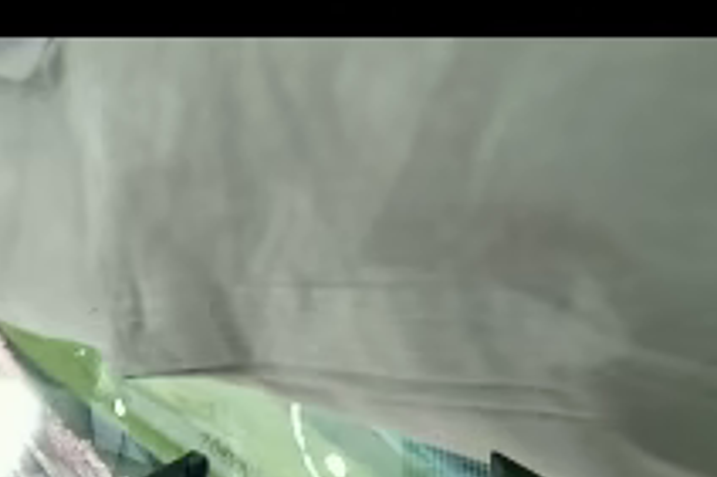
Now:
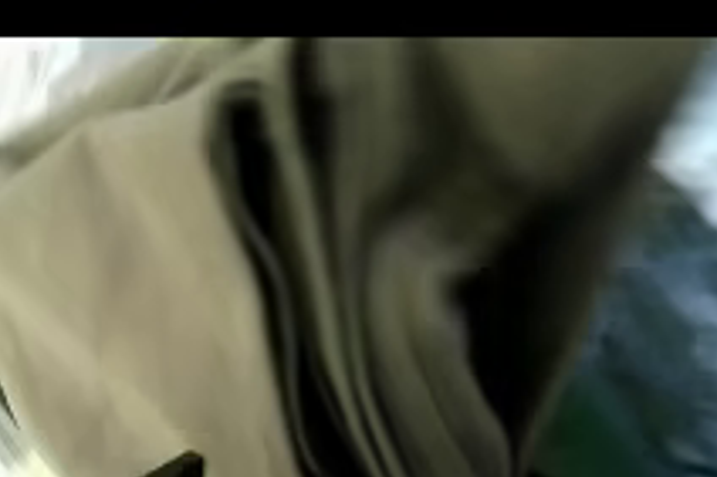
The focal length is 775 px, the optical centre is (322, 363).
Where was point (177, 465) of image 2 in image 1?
on the gripper
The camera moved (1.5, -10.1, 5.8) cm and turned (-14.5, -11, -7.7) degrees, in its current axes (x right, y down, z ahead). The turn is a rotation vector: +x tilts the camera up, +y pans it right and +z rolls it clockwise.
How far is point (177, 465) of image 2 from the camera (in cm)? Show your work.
Match in image 1: it moves with the camera, so can't triangulate
Estimated depth ≈ 15.6 cm
